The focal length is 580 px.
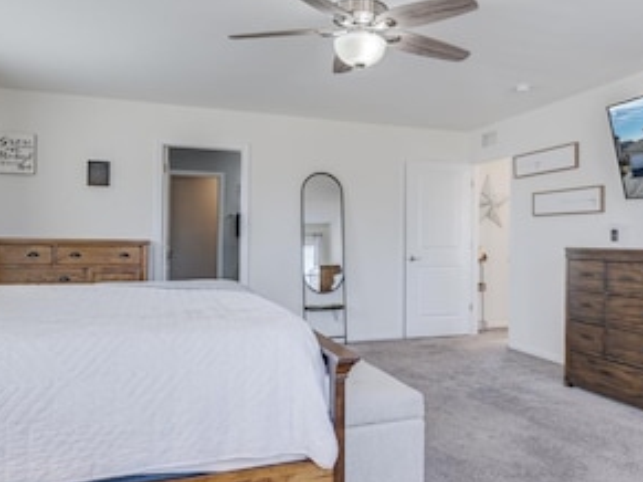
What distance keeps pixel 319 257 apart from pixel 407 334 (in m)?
1.37

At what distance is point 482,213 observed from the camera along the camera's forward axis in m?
7.49

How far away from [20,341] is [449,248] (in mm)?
5500

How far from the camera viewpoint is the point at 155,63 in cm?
451

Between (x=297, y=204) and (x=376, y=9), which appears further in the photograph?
(x=297, y=204)

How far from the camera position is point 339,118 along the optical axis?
20.2ft

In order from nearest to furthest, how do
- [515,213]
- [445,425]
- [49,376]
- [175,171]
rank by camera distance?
1. [49,376]
2. [445,425]
3. [515,213]
4. [175,171]

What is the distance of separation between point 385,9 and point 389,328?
424 centimetres

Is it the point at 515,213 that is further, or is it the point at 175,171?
the point at 175,171

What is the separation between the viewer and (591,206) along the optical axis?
4.73 m

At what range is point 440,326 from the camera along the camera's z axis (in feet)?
21.7

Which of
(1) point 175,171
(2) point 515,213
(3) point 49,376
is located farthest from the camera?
(1) point 175,171

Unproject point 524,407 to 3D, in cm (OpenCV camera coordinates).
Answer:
(137, 112, 370)

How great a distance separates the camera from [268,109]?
5.84 m

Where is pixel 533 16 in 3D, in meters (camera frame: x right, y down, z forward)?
(1.25, -1.29, 3.26)

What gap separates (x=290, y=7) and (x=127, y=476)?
255cm

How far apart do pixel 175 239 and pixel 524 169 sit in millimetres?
4572

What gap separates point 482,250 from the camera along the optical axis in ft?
24.5

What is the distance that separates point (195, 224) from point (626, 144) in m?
5.58

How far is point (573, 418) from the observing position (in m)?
3.44

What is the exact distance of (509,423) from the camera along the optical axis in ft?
11.1

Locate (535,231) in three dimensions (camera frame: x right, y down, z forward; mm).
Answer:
(2154, -94, 5537)

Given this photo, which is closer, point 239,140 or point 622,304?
point 622,304
